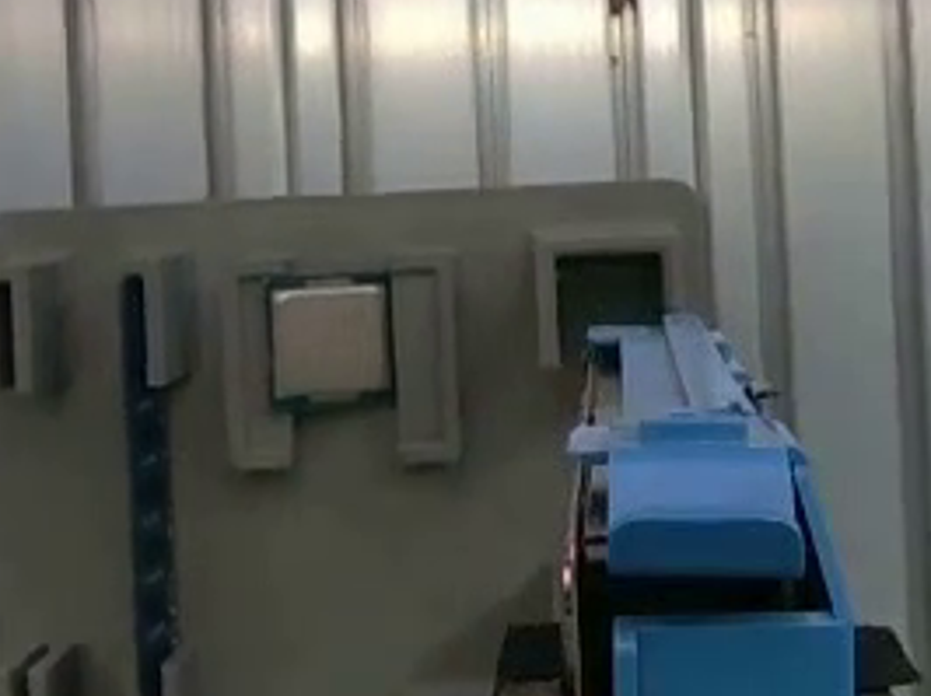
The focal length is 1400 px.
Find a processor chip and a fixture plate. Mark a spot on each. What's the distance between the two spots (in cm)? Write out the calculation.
Processor chip: at (334, 344), depth ≈ 38.8 cm
Fixture plate: at (85, 526), depth ≈ 39.3 cm
Offset across the image ≈ 8.9 cm
Depth offset = 39.3 − 38.8 = 0.5 cm
Straight-line distance = √(offset across the image² + depth offset²) = √(8.9² + 0.5²) = 8.9 cm
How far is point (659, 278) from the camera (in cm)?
39.1
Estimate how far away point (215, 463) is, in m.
0.395
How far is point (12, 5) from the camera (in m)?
0.407
